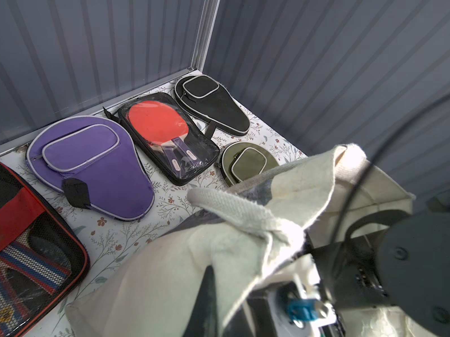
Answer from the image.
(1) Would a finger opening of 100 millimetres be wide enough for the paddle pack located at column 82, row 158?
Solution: No
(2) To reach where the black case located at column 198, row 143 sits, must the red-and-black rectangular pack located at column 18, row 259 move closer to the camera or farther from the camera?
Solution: Farther
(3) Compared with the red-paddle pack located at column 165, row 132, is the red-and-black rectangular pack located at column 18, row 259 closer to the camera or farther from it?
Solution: Closer
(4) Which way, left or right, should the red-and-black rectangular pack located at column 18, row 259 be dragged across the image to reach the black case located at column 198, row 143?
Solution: Right
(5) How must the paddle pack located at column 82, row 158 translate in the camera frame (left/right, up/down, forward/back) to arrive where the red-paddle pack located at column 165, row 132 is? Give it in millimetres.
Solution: Right 150 millimetres / up 70 millimetres / forward 100 millimetres
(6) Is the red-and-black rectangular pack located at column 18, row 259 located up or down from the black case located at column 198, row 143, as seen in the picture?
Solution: Down
